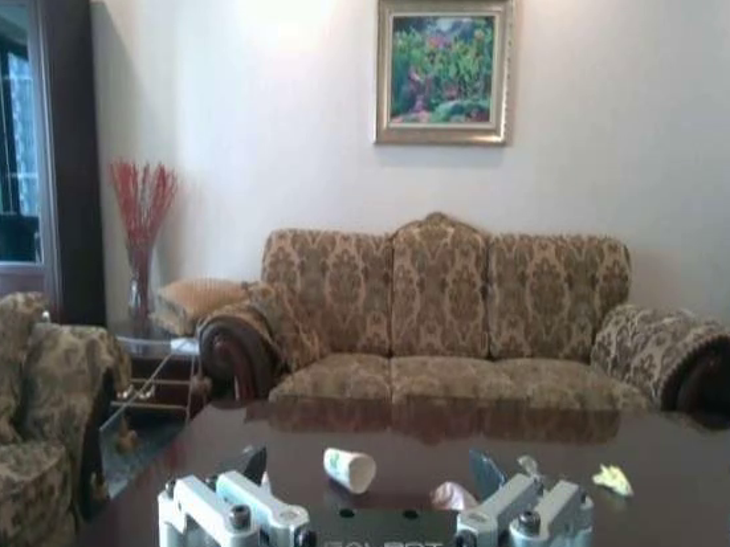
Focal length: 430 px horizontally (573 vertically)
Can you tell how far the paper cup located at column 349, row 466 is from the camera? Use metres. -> 0.908m
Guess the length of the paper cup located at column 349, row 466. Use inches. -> 4.8in
